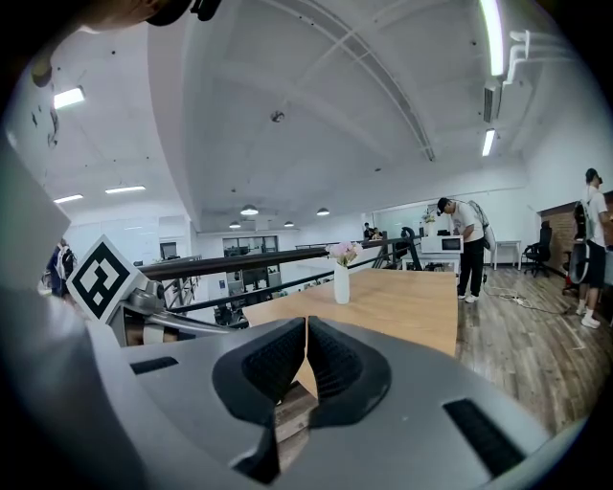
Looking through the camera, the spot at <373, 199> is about 4.92 m away.
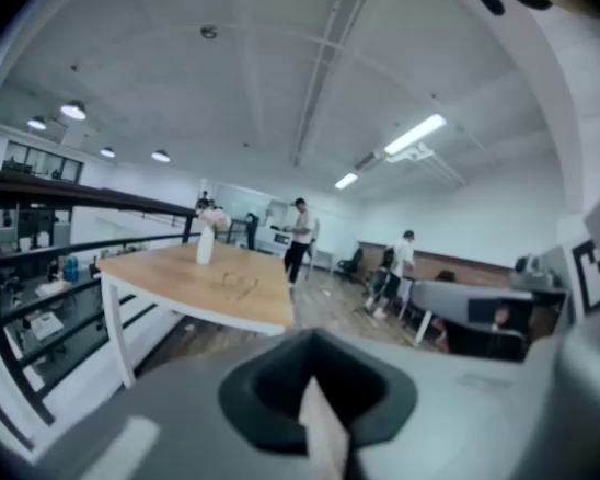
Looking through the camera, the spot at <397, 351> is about 0.06 m away.
